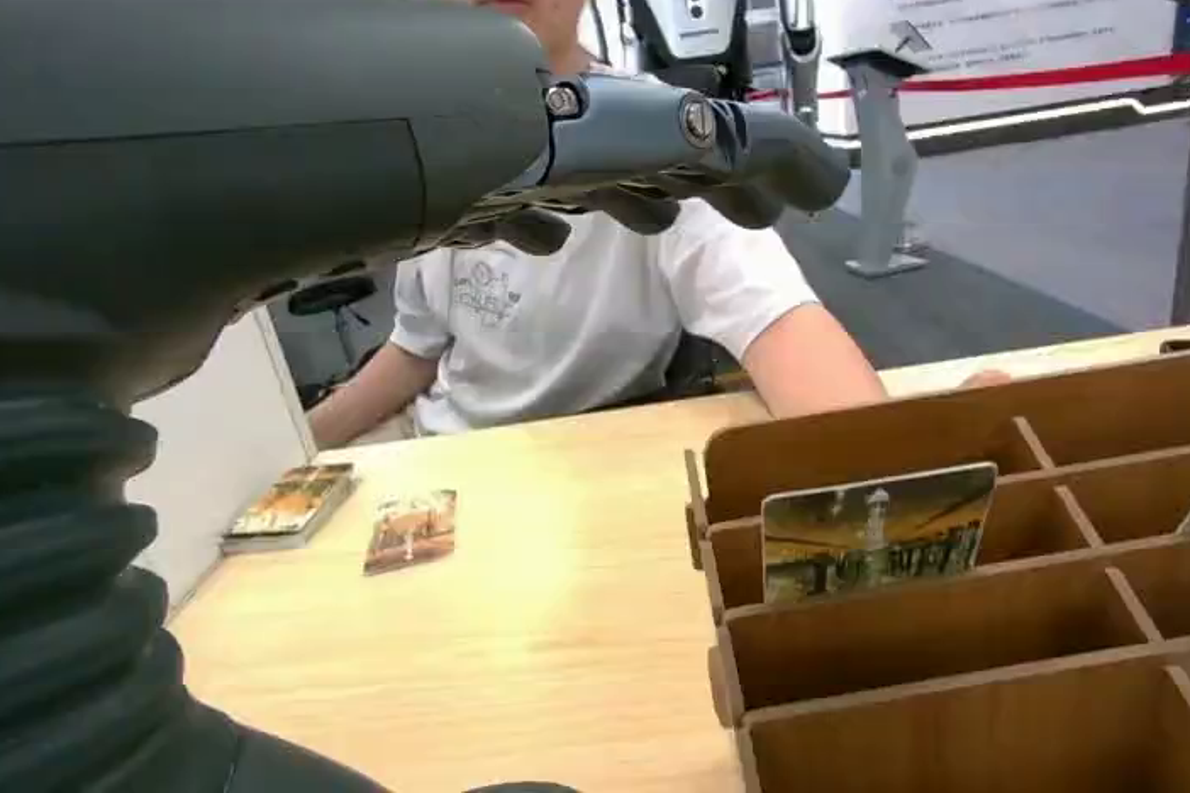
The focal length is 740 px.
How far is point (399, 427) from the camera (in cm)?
86.5
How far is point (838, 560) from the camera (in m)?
0.173
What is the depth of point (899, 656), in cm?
18.5
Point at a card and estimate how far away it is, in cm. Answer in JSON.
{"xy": [861, 534], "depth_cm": 16.8}
